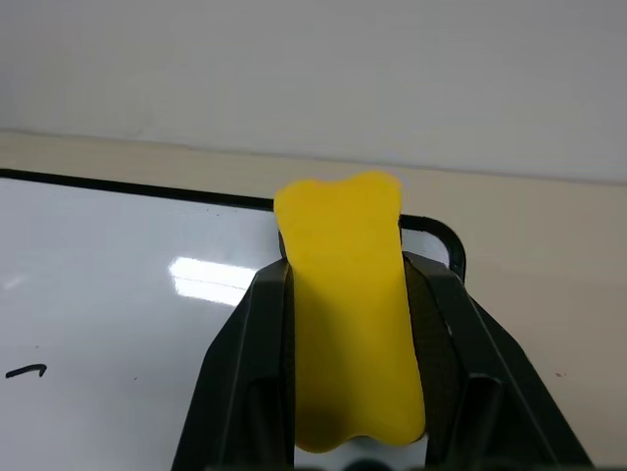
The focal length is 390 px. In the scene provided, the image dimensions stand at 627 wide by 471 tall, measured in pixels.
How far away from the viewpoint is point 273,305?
2.91 inches

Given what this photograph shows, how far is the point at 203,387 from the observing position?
0.204 ft

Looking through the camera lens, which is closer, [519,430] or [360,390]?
[519,430]

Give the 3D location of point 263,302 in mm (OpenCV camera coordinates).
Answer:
(-9, 13, 75)

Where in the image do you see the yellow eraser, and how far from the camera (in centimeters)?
(350,334), 8.9 centimeters

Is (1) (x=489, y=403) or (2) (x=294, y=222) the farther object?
(2) (x=294, y=222)

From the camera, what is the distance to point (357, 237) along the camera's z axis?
3.85 inches

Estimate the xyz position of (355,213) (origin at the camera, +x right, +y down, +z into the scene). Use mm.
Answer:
(12, -5, 102)

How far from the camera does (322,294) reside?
3.56 inches

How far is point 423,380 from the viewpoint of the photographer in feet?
0.27

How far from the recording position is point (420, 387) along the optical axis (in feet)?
0.28

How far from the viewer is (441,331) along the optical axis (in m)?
0.07

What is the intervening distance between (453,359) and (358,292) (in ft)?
0.10

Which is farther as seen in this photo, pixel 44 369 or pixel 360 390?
pixel 44 369

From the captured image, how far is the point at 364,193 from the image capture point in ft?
0.35

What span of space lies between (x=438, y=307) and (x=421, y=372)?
0.02 m

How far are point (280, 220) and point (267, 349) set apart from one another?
0.04 m
